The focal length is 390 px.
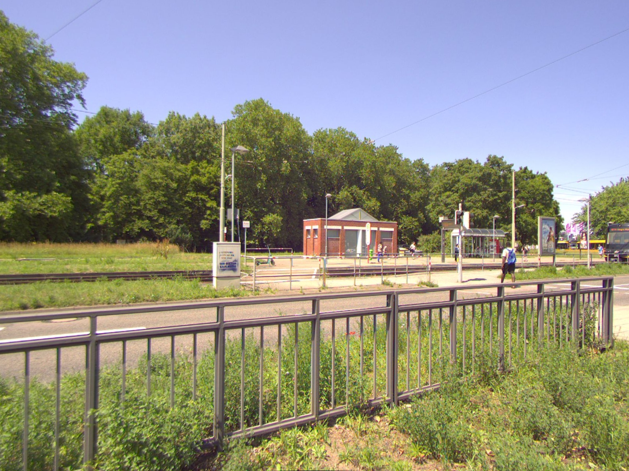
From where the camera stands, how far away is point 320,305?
9.67 metres

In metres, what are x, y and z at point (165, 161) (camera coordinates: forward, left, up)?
(49.38, 18.98, 9.05)

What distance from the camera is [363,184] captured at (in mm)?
78160

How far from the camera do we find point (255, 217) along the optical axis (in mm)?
54650

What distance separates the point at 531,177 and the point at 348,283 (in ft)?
228

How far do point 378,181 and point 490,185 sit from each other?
20808mm

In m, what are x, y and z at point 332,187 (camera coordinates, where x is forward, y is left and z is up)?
(72.74, -3.44, 8.63)

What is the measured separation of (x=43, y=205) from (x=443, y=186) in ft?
188

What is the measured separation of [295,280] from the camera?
47.2 feet

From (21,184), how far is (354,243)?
109ft

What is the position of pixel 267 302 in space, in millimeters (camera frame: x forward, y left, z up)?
(10219, 1245, -1702)

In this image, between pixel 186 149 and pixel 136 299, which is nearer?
pixel 136 299

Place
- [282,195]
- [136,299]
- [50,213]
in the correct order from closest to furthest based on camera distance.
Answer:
[136,299] < [50,213] < [282,195]

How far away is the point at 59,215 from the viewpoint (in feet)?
128

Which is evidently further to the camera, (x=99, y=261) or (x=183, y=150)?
(x=183, y=150)

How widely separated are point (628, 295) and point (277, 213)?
44.6 m

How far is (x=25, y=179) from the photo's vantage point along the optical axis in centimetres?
3851

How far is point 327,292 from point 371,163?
5980 cm

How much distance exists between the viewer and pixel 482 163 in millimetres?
60081

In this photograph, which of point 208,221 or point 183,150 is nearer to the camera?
point 208,221

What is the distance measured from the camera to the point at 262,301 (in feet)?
34.6

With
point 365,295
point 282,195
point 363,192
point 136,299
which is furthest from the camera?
point 363,192

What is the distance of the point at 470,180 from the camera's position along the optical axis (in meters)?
60.3
